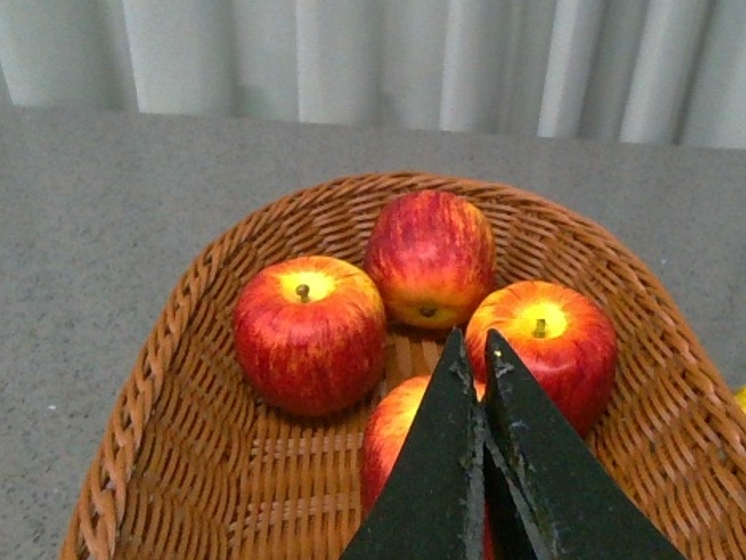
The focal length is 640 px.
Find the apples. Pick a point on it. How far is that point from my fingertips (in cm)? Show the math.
Where the fingertips would meet: at (460, 340), depth ≈ 10.2 cm
Apples: at (311, 331), depth ≈ 26.9 cm
Ahead = object depth − fingertip depth = 26.9 − 10.2 = 16.7 cm
Right of the fingertips ≈ -4.8 cm
Down from the fingertips ≈ 3.1 cm
Total distance = √(ahead² + right² + down²) = √(16.7² + (-4.8)² + 3.1²) = 17.7 cm
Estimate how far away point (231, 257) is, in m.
0.337
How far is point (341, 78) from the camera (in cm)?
61.8
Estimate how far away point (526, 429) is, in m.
0.074
